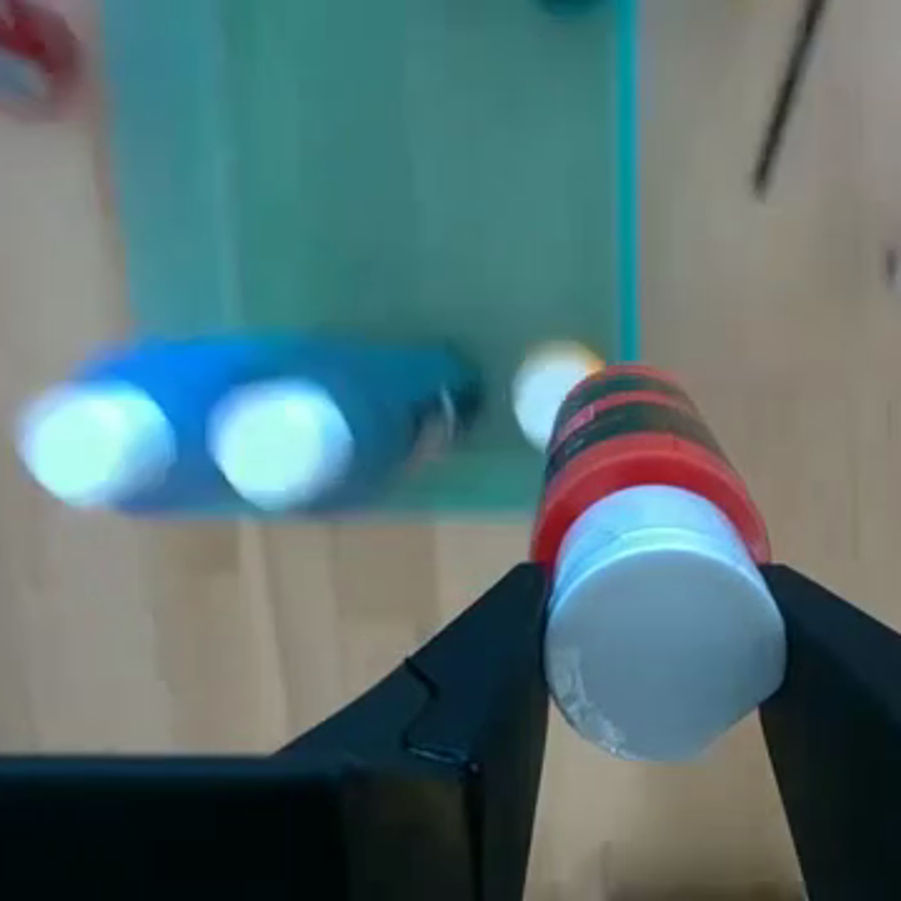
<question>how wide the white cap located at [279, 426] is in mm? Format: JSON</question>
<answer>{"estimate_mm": 32}</answer>
